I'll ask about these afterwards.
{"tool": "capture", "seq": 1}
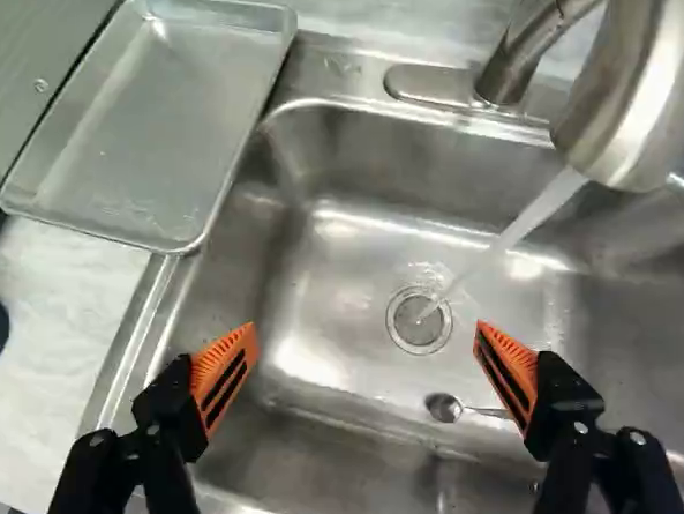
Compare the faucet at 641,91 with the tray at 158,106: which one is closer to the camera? The faucet
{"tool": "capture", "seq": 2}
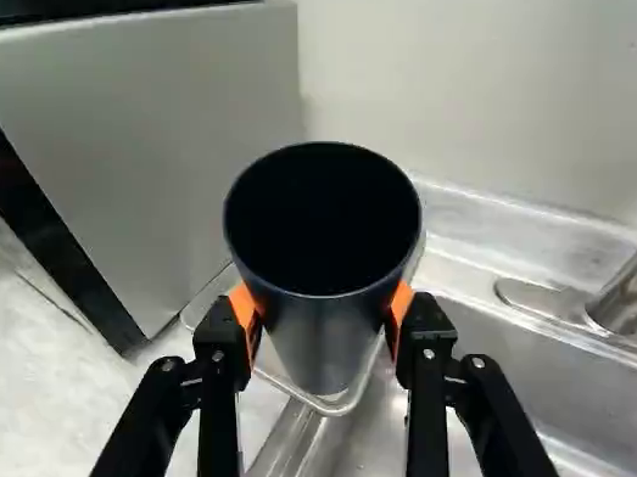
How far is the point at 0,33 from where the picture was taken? 146mm
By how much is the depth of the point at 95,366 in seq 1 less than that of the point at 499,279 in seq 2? 150mm
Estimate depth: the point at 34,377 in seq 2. 316mm
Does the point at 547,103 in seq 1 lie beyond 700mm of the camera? Nope
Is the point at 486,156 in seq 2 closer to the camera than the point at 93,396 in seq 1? Nope
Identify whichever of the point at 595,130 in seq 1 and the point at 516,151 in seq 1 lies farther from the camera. The point at 516,151 in seq 1
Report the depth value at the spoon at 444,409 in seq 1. 399mm
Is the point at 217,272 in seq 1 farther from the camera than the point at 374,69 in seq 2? Nope
